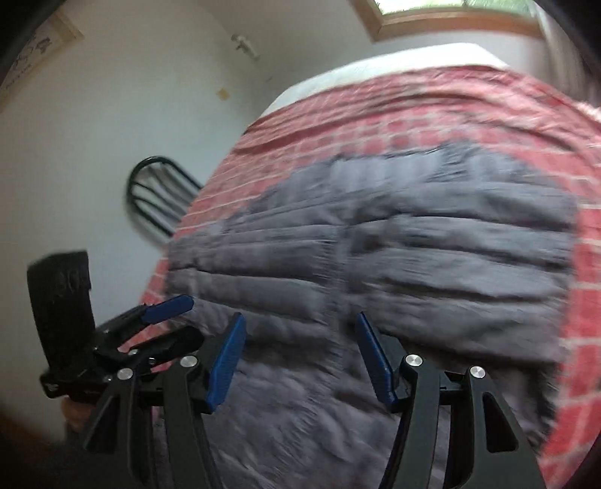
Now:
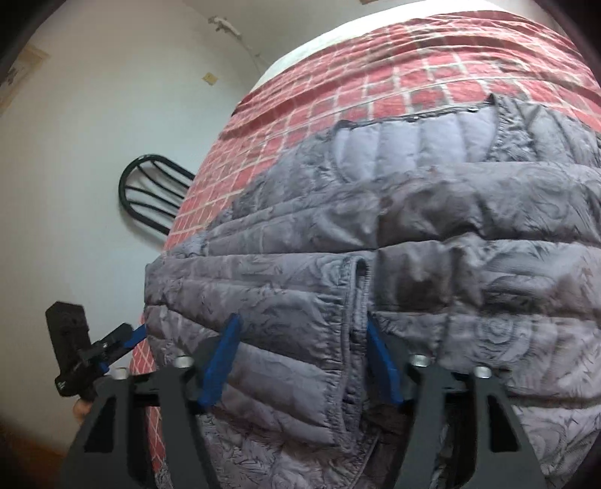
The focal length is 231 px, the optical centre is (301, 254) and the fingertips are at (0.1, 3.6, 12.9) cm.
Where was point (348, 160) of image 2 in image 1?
[341, 180]
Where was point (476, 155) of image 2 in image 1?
[421, 180]
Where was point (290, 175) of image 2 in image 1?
[298, 187]
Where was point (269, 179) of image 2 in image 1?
[282, 189]
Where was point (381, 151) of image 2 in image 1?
[363, 175]
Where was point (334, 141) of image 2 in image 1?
[331, 168]
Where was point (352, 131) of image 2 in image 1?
[345, 162]
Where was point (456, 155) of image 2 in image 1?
[408, 180]
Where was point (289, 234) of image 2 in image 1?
[299, 219]
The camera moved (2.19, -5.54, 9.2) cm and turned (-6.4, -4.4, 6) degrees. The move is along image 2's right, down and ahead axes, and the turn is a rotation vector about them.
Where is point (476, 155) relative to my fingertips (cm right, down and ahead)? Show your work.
Same point in image 1: (421, 180)
Lens distortion: too large to triangulate
Depth by eye ≈ 11.7 cm
Right of the camera ≈ 12.5 cm
Down from the camera ≈ -7.0 cm
From the fingertips = (right, down, depth) − fingertips = (12.5, -7.0, 11.7) − (0.1, 3.6, 12.9) = (12.4, -10.6, -1.2) cm
If I closed now, would that point be between the fingertips? no
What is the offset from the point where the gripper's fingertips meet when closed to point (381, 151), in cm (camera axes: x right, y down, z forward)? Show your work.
Same point in image 1: (363, 175)
Lens distortion: too large to triangulate
Depth by eye ≈ 17.8 cm
Right of the camera ≈ 7.0 cm
Down from the camera ≈ -9.0 cm
From the fingertips = (right, down, depth) − fingertips = (7.0, -9.0, 17.8) − (0.1, 3.6, 12.9) = (6.9, -12.6, 4.9) cm
If I closed now, would that point be between the fingertips? no
